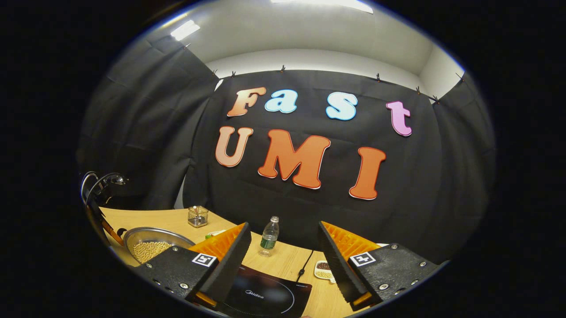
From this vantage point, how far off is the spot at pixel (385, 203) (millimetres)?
560mm.
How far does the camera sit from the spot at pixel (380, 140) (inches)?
It's about 23.5in away.
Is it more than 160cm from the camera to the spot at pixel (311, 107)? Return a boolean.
false
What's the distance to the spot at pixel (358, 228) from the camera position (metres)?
The depth is 0.586m.
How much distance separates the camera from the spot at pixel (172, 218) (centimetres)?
Around 57.7cm.
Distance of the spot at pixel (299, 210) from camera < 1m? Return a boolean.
true
